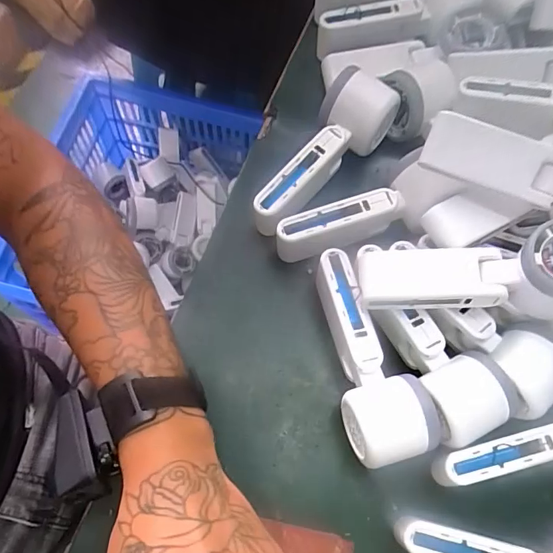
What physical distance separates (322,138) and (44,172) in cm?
21.3

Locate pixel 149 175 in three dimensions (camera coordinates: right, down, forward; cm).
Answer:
(-24.2, -18.4, 89.4)

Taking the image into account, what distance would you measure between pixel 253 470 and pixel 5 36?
139.0cm

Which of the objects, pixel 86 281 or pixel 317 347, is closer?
pixel 86 281

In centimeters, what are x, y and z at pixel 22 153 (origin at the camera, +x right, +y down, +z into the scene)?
(-16.6, -7.8, 31.1)

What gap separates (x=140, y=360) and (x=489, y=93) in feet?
1.126

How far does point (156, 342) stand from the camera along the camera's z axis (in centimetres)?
28.9

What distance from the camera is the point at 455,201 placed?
348mm

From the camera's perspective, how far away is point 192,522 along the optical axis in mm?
215

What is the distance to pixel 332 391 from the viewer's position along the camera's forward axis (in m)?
0.350

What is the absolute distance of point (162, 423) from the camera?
252 mm

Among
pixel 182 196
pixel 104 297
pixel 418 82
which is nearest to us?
pixel 104 297

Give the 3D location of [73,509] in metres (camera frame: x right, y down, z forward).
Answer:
(-0.205, 0.235, 0.418)

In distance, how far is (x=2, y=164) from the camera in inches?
11.86

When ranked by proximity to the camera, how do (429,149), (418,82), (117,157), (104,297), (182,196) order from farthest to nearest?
(117,157)
(182,196)
(418,82)
(429,149)
(104,297)

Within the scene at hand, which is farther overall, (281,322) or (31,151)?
(281,322)

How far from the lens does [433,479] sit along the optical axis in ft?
1.043

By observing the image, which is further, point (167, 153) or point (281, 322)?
point (167, 153)

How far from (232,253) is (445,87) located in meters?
0.233

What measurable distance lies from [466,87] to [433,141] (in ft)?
0.248

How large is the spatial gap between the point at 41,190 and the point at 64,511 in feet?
1.019

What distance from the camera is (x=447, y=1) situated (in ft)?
1.491

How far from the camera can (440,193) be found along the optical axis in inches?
14.57
